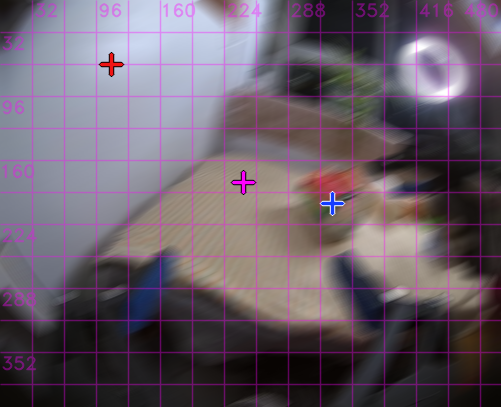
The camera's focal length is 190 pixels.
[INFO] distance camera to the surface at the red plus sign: 15.3 centimeters
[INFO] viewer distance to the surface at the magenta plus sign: 37.5 centimeters
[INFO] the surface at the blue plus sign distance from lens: 24.3 centimeters
